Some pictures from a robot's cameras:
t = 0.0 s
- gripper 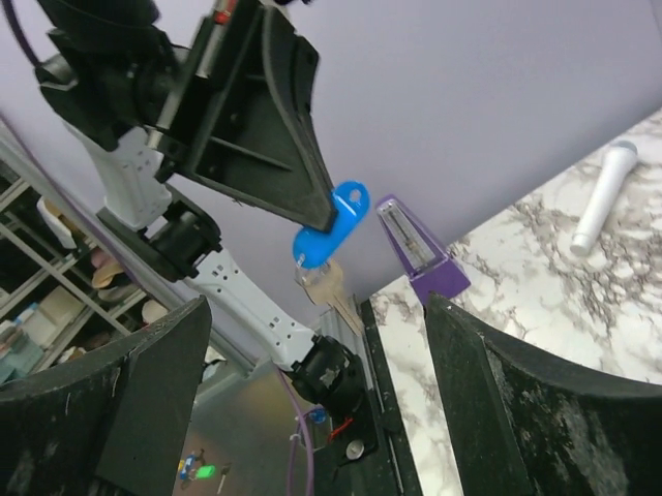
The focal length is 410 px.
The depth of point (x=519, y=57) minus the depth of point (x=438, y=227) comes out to -137mm.
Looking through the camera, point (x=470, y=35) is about 697mm away.
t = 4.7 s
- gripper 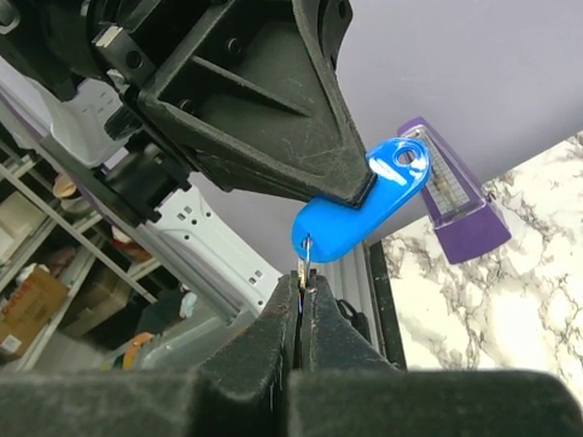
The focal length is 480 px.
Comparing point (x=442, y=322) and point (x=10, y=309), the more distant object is point (x=10, y=309).
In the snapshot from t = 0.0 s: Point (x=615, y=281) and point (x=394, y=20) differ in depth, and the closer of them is point (x=615, y=281).
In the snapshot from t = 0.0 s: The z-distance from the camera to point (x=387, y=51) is 697mm.
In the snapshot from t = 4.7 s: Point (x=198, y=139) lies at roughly 162mm from the camera.
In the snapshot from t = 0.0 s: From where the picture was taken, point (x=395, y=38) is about 690mm away.
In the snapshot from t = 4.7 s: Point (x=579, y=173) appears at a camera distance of 632mm.
